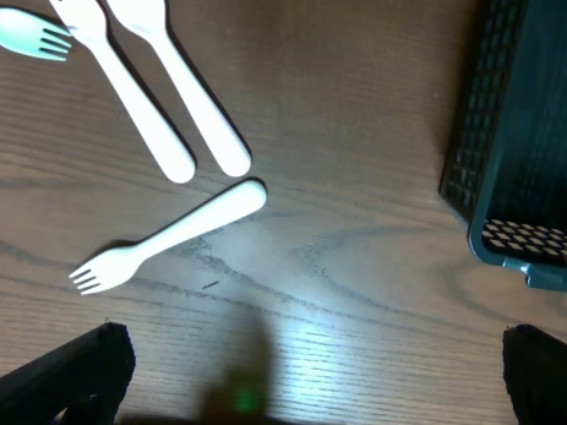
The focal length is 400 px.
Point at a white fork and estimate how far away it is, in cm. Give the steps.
Pixel: (110, 267)
Edges: (77, 287), (262, 186)
Size in the image = √((262 - 77)² + (287 - 186)²) = 211 px
Physical size ≈ 16.0 cm
Depth = focal length · physical size / size in the image = 400 · 16.0 / 211 = 30.3 cm
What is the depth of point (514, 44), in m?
0.21
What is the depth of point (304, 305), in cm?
31.5
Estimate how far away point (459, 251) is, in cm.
31.5
